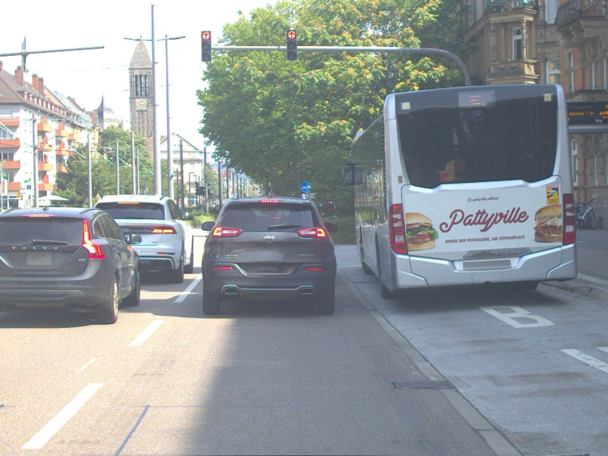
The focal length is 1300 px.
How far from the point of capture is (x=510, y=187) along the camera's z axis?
17467 mm

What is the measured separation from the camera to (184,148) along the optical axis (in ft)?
216

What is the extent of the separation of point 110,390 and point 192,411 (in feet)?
4.70

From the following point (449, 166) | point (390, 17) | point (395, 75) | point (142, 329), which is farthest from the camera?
point (390, 17)

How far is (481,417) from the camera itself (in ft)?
31.0

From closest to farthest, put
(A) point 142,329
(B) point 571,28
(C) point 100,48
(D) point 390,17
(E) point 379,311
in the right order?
1. (A) point 142,329
2. (E) point 379,311
3. (C) point 100,48
4. (B) point 571,28
5. (D) point 390,17

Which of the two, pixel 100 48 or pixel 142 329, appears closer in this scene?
pixel 142 329

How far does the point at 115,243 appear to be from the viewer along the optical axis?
53.8 ft

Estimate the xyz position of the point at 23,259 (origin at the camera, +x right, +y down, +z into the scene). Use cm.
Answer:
(-338, 38, 1562)

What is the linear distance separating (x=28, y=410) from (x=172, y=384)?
5.58ft

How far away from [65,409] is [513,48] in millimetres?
66105

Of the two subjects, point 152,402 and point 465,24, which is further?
point 465,24

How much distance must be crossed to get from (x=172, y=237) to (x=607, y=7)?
33182 millimetres

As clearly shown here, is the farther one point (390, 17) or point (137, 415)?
point (390, 17)

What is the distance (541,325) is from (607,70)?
131 feet

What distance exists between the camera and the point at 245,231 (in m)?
17.3

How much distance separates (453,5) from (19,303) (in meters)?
65.3

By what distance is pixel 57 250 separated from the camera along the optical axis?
1583 centimetres

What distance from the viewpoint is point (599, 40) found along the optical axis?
51966mm

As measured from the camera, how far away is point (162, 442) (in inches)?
331

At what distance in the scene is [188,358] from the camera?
13.0 meters

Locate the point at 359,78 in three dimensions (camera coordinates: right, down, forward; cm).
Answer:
(316, -853, 7461)

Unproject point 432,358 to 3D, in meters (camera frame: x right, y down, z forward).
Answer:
(1.30, 1.31, 13.15)
